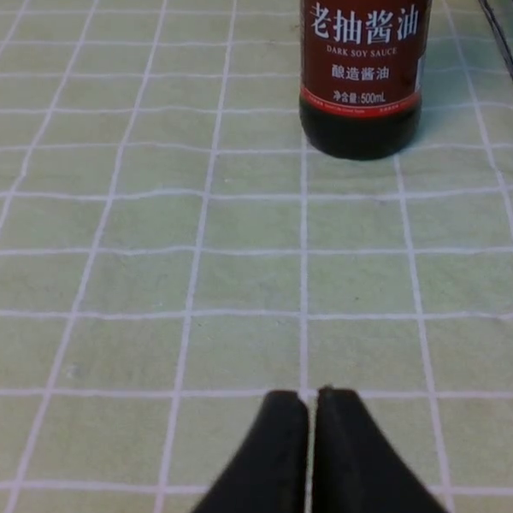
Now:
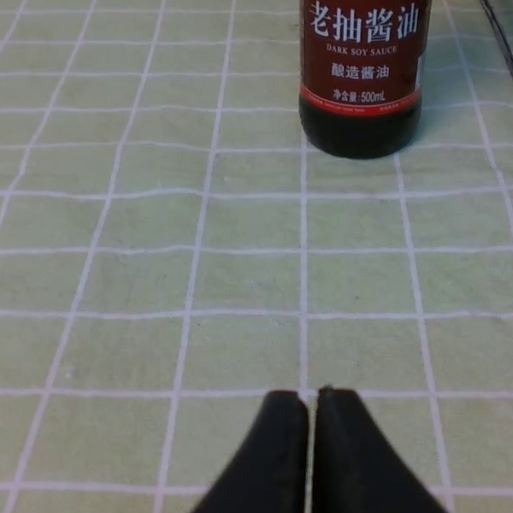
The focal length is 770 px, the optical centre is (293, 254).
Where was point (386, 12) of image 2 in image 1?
[386, 14]
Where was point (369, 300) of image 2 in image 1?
[369, 301]
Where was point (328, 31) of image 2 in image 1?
[329, 32]
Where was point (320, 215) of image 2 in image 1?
[320, 215]
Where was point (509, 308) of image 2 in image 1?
[508, 308]
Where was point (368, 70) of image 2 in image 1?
[368, 71]
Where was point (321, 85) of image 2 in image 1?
[322, 86]
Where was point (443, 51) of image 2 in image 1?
[442, 53]
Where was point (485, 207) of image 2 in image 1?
[484, 208]
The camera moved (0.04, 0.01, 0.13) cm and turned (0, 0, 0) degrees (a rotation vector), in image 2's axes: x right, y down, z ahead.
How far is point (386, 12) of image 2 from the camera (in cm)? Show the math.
Same point in image 1: (386, 14)
Lens distortion: small
Corrected for the turn = (386, 14) rotated by (0, 0, 0) degrees = (386, 14)
Parallax in y = 14 - 12 = 2 px, too small to triangulate
Depth by eye: about 34.6 cm
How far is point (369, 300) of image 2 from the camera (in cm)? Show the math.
Same point in image 1: (369, 301)
Lens distortion: small
Corrected for the turn = (369, 301) rotated by (0, 0, 0) degrees = (369, 301)
Parallax in y = 301 - 300 = 1 px, too small to triangulate
Depth by eye: about 33.1 cm
